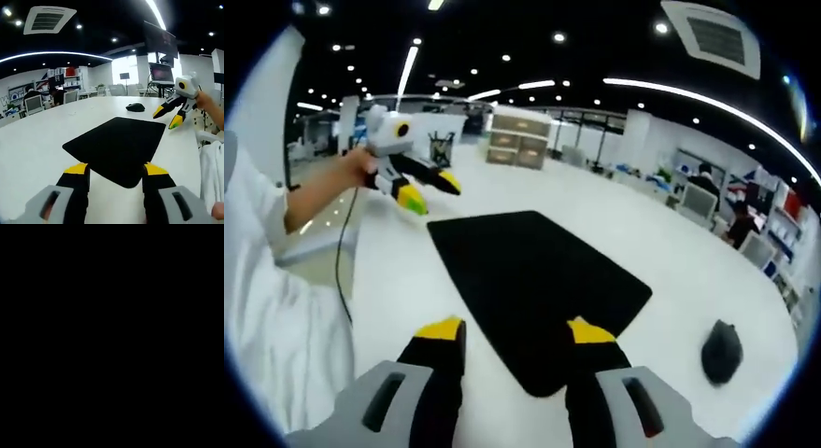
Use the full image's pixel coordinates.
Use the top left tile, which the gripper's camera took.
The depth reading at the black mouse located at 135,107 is 0.47 m.
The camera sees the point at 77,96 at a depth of 2.31 m.
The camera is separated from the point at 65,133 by 0.31 m.
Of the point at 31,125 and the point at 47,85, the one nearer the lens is the point at 31,125.
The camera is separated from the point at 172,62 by 1.44 m.
